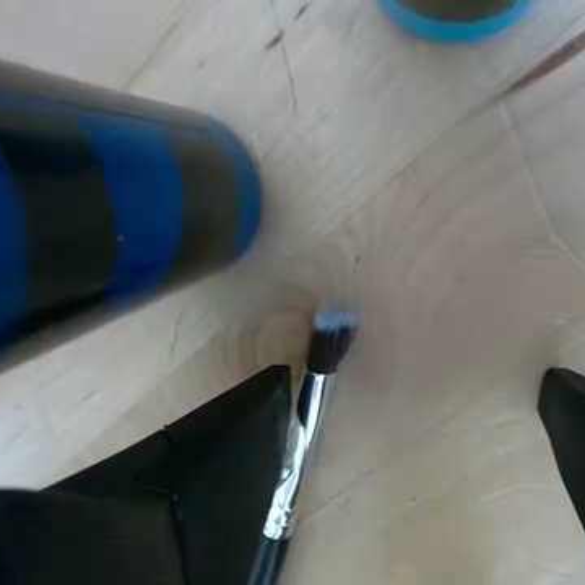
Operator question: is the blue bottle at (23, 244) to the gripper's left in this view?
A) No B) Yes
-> B
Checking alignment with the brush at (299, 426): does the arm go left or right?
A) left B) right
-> A
